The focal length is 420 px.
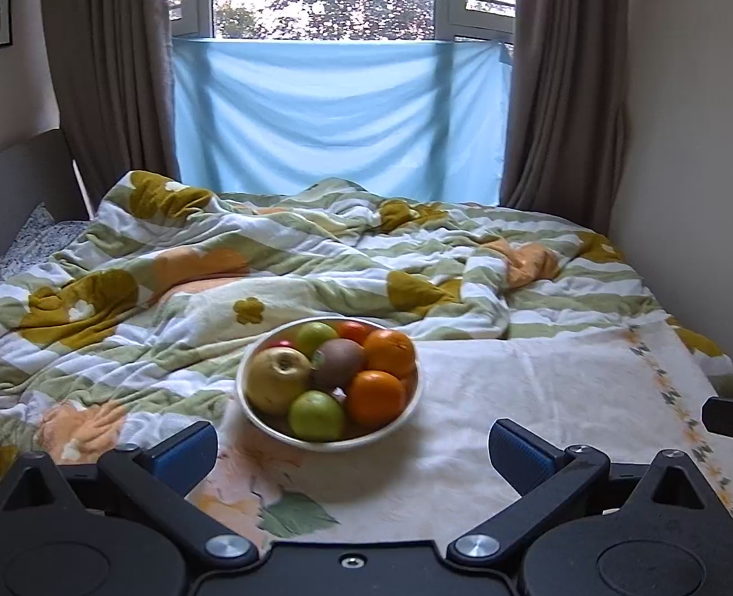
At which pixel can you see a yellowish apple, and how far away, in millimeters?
(277, 378), 386 millimeters

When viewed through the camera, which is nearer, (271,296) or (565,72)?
(271,296)

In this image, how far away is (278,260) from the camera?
1018mm

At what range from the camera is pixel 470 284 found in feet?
2.919

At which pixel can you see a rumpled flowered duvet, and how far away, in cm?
(239, 266), 97.6 cm

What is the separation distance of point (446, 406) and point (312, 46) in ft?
4.595

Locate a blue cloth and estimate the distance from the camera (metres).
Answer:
(341,107), 1.474 metres

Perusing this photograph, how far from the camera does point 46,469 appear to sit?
0.070 meters

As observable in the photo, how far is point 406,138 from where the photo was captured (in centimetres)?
154.4

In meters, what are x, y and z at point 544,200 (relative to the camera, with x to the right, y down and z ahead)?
(0.684, -0.382, 1.503)

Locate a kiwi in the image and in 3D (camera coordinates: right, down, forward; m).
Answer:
(338, 364), at (-0.026, 0.063, 0.398)

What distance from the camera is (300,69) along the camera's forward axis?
1.387 metres

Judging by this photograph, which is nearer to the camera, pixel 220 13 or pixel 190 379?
pixel 190 379

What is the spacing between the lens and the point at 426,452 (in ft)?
1.268

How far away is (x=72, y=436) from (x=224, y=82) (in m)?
1.336

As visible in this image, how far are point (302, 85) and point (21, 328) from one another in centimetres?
122.9

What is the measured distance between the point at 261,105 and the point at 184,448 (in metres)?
1.586

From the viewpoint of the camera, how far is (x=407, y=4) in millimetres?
1295

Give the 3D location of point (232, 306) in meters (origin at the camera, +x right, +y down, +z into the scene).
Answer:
(-0.271, 0.015, 0.829)

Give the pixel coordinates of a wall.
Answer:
(721, 158)

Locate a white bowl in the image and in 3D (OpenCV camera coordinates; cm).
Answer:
[382,430], at (1.4, 11.9, 36.8)

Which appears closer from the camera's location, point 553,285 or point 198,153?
point 553,285

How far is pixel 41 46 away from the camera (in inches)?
41.03
